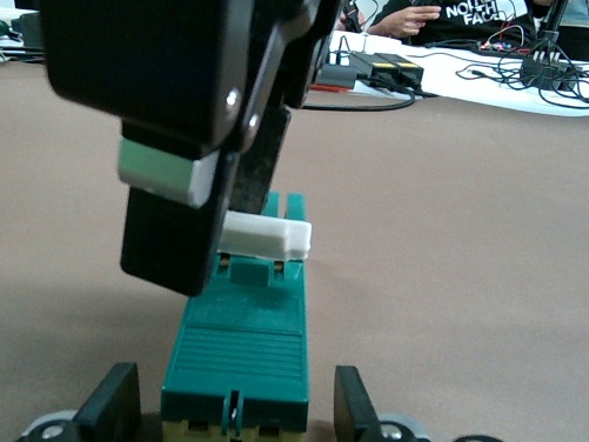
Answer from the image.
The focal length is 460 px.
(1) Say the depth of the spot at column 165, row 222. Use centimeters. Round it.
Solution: Approximately 11 centimeters.
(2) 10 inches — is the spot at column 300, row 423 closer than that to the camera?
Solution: Yes.
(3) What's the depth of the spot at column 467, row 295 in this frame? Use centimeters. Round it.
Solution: Approximately 23 centimeters.
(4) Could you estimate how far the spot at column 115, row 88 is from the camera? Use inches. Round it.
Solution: Approximately 3 inches.
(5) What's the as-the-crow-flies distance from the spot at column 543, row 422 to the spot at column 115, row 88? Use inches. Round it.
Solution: Approximately 7 inches.
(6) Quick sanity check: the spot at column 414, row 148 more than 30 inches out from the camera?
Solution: No.
